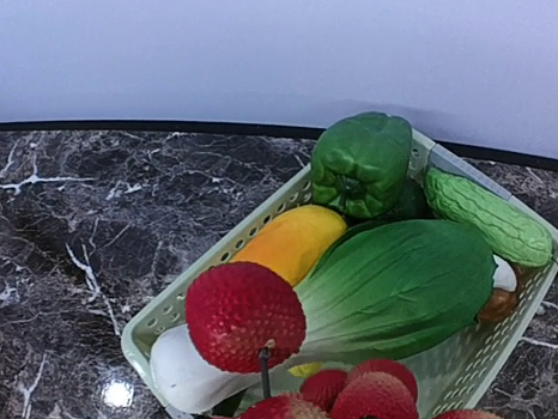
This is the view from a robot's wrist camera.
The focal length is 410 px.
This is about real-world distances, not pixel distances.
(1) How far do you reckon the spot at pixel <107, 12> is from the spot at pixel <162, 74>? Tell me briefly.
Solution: Around 0.102 meters, point to point.
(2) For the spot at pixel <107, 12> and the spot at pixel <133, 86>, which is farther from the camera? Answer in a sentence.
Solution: I'd go with the spot at pixel <133, 86>.
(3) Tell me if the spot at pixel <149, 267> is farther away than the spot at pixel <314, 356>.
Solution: yes
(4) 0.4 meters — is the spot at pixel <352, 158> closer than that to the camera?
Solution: yes
